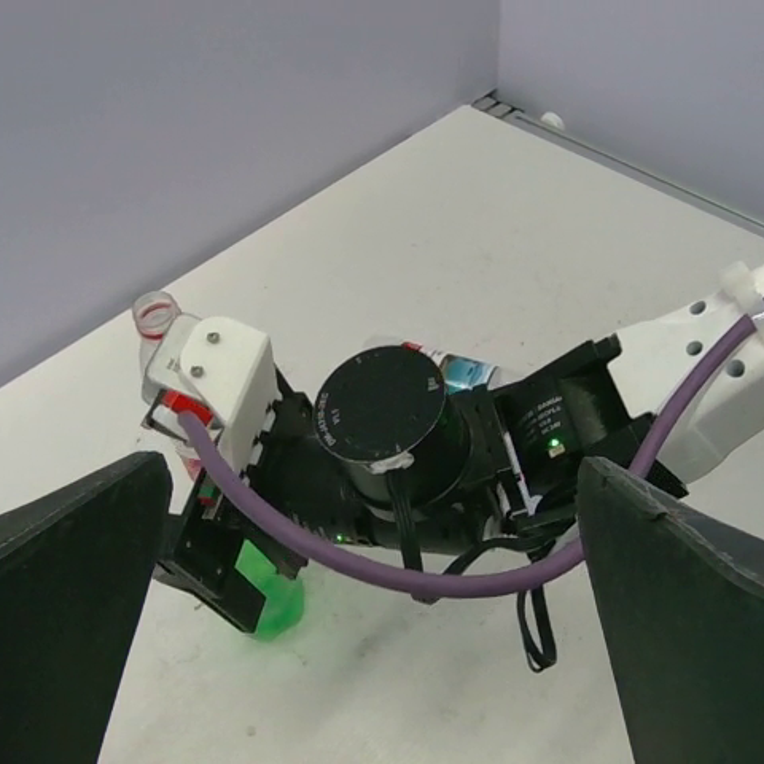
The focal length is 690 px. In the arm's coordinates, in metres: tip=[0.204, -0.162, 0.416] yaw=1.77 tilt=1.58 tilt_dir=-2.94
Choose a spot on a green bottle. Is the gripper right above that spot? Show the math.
Green bottle: pixel (282, 608)
Where the gripper would land: below the image
Error right in the image ≈ -0.100 m
Error up in the image ≈ 0.119 m
Image right, in the arm's axes = (cos(yaw), sin(yaw)) = (cos(1.77), sin(1.77)) = (-0.198, 0.980)
Image up, in the arm's axes = (-sin(yaw), cos(yaw)) = (-0.980, -0.198)
Move = error right × image right + error up × image up = -0.100 × (-0.198, 0.980) + 0.119 × (-0.980, -0.198) = (-0.097, -0.122) m
Target = tip + move = (0.204, -0.162) + (-0.097, -0.122) = (0.107, -0.284) m
Length of the move = √((-0.097)² + (-0.122)²) = 0.156 m
Lined up (within 0.02 m)? 0.156 ≥ 0.02, so no
